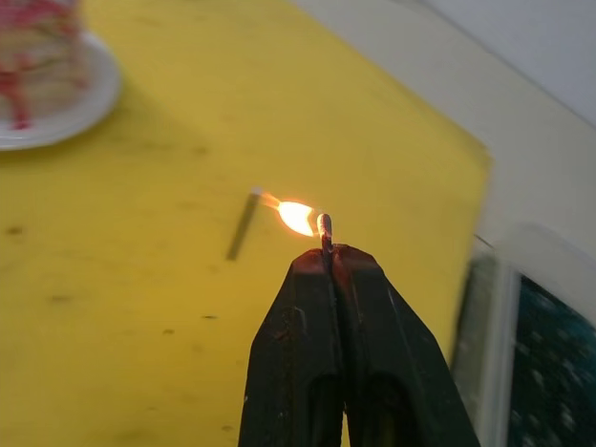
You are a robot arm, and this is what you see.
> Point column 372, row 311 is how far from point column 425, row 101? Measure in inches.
14.3 in
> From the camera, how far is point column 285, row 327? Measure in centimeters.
6.7 cm
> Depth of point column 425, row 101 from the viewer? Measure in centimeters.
38.1 cm
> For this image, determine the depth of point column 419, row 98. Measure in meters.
0.380 m
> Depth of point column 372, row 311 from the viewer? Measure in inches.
2.7 in
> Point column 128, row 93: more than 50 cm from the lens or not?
no
